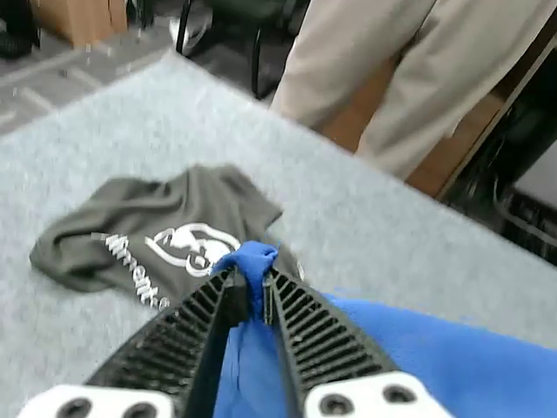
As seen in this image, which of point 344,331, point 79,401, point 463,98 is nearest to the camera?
point 79,401

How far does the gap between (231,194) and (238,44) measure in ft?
5.469

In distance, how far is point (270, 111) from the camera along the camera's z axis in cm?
64.8

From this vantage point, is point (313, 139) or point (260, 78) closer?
point (313, 139)

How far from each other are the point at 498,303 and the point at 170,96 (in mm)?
547

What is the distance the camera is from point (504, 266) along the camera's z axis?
497 millimetres

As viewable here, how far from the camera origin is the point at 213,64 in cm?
184.2

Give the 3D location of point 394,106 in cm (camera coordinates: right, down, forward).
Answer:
(24.5, -19.0, 76.9)

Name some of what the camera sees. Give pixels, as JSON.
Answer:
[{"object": "blue shirt", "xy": [417, 349]}]

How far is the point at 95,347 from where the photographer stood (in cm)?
37.7

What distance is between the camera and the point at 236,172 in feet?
1.767

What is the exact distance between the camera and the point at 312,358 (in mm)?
88

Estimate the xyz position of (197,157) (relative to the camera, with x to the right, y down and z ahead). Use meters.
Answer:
(-0.100, -0.068, 0.561)

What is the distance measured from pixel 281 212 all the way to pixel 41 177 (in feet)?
1.009

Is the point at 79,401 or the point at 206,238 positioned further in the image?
the point at 206,238

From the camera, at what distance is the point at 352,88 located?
0.768 m

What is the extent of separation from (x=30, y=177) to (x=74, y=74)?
4.838ft

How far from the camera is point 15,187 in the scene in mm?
487
